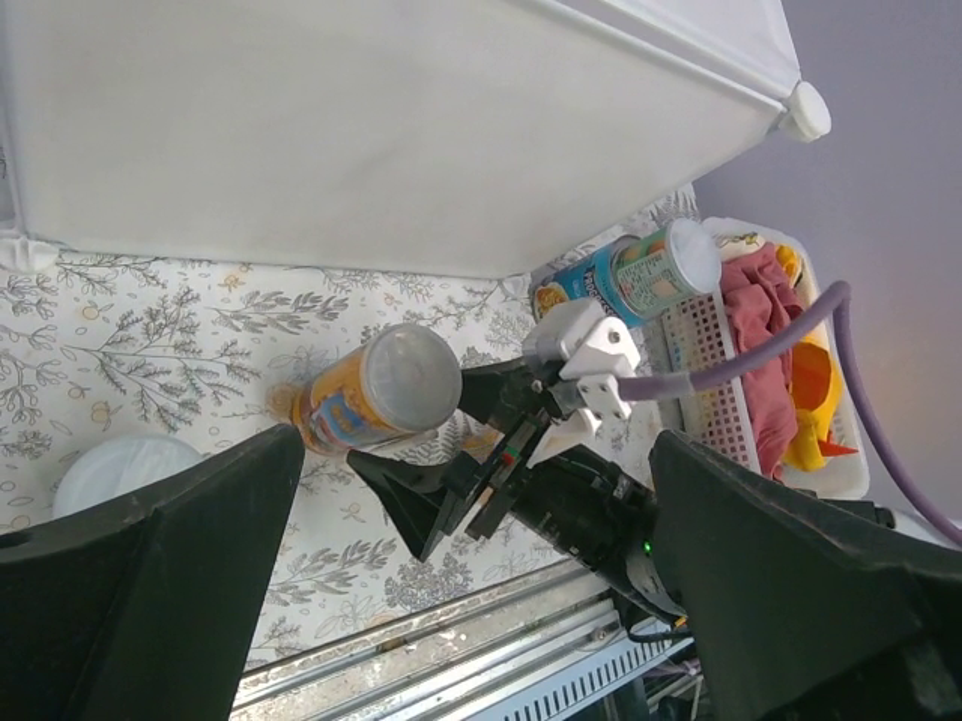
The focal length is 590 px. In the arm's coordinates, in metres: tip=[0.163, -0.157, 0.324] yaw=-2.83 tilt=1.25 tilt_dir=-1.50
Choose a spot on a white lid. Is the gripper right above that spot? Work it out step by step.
White lid: pixel (693, 248)
Spot straight below the gripper: (211, 507)
Gap right in the picture ≈ 0.317 m
Gap up in the picture ≈ 0.215 m
Picture right, in the arm's axes = (cos(yaw), sin(yaw)) = (cos(-2.83), sin(-2.83)) = (-0.952, -0.307)
Picture up, in the arm's axes = (-sin(yaw), cos(yaw)) = (0.307, -0.952)
Move = gap right · picture right + gap up · picture up = 0.317 · (-0.952, -0.307) + 0.215 · (0.307, -0.952) = (-0.236, -0.302) m
Target = tip + move = (0.163, -0.157) + (-0.236, -0.302) = (-0.073, -0.459) m
Length of the move = √((-0.236)² + (-0.302)²) = 0.383 m
Lined up (within 0.02 m)? 0.383 ≥ 0.02, so no
